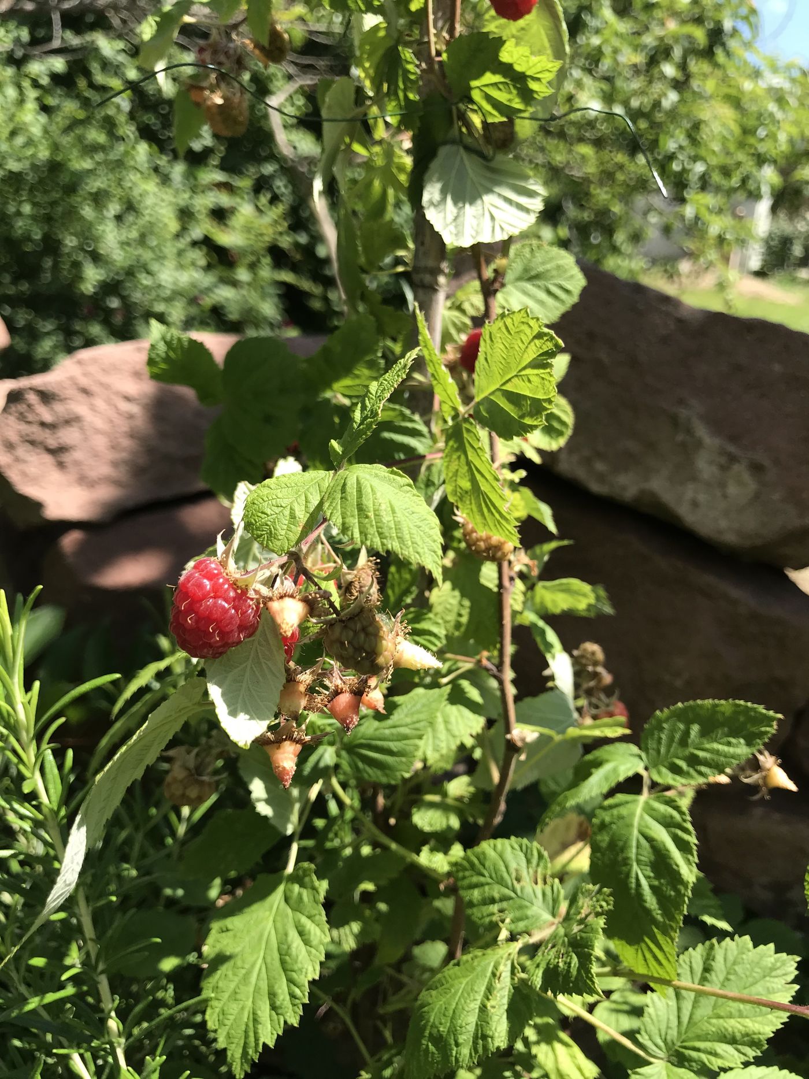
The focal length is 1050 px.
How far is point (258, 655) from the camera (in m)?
0.210
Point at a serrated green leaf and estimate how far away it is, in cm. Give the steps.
Position in the image: (119, 786)
Opposite edges: (26, 937), (192, 678)
Apparent size = √((192 − 26)² + (937 − 678)²) = 308 px
Real size ≈ 6.2 cm
Depth = focal length × real size ÷ apparent size = 1050 × 6.2 ÷ 308 = 21.1 cm
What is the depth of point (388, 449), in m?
0.286
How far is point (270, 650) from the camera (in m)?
0.210
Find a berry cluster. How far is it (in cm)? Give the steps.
Position in the image: (289, 605)
Opposite edges: (170, 627), (438, 666)
Apparent size = √((438 − 170)² + (666 − 627)²) = 271 px
Real size ≈ 5.4 cm
Depth = focal length × real size ÷ apparent size = 1050 × 5.4 ÷ 271 = 20.9 cm
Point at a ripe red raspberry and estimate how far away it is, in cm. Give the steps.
Position in the image: (211, 611)
Opposite edges: (202, 558), (219, 655)
Apparent size = √((219 − 202)² + (655 − 558)²) = 98 px
Real size ≈ 1.9 cm
Depth = focal length × real size ÷ apparent size = 1050 × 1.9 ÷ 98 = 20.4 cm
